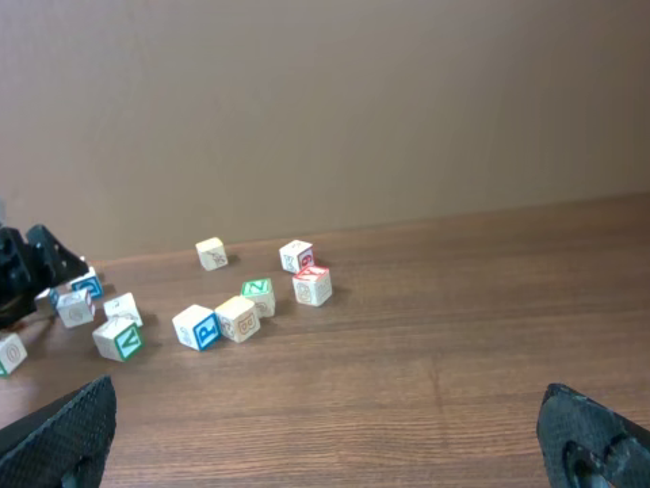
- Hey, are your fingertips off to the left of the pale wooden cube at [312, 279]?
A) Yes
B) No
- B
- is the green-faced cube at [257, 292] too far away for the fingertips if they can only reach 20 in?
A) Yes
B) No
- B
